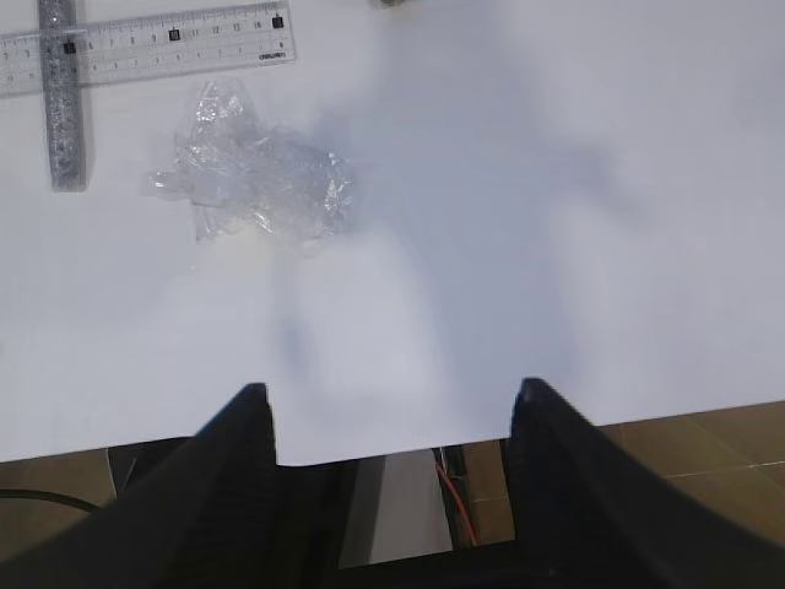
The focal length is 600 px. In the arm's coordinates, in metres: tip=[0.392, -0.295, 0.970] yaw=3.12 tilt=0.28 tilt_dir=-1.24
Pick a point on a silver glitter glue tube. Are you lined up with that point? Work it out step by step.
Silver glitter glue tube: at (69, 138)
Where the gripper would land: (417, 260)
Error right in the picture ≈ -0.173 m
Error up in the picture ≈ 0.060 m
Picture right, in the arm's axes = (cos(yaw), sin(yaw)) = (cos(3.12), sin(3.12)) = (-1.000, 0.022)
Picture up, in the arm's axes = (-sin(yaw), cos(yaw)) = (-0.022, -1.000)
Move = error right × picture right + error up × picture up = -0.173 × (-1.000, 0.022) + 0.060 × (-0.022, -1.000) = (0.172, -0.064) m
New position = tip + move = (0.392, -0.295) + (0.172, -0.064) = (0.564, -0.359) m
Length of the move = √(0.172² + (-0.064)²) = 0.184 m
Lined up (within 0.02 m)? 0.184 ≥ 0.02, so no
